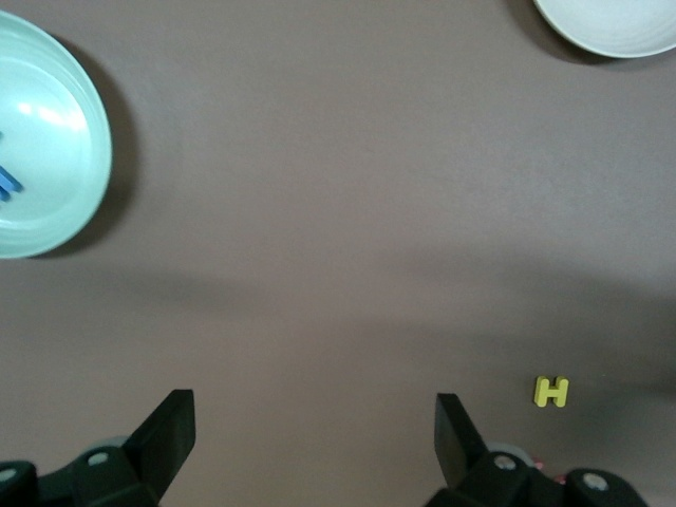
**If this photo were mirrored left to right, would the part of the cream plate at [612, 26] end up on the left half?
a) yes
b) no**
a

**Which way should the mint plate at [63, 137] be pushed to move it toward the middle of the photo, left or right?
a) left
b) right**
b

